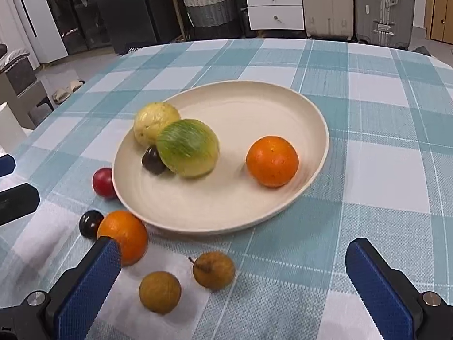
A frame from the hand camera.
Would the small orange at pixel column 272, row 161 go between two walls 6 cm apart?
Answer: yep
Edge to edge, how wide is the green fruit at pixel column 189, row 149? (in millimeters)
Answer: 50 mm
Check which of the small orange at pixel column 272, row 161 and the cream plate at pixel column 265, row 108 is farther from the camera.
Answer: the cream plate
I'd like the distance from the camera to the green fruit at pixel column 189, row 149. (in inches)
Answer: 8.4 in
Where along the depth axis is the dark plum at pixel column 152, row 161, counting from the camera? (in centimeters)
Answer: 24.2 cm
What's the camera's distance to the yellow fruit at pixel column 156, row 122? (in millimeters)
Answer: 244 mm
